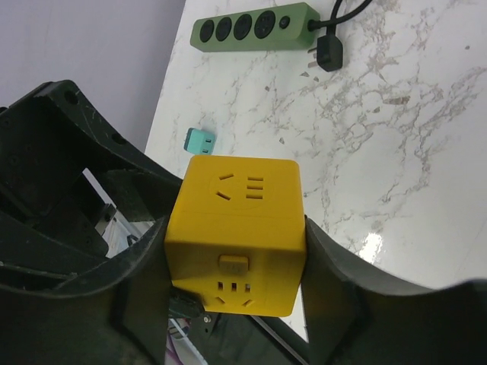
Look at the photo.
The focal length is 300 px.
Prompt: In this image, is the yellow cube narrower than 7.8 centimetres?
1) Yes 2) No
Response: 1

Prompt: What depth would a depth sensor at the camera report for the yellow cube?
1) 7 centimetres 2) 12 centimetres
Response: 2

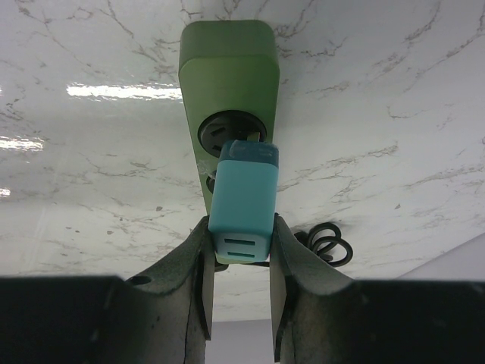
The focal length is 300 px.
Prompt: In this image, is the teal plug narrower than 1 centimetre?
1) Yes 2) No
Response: 2

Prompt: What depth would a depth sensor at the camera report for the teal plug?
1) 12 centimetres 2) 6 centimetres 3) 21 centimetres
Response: 1

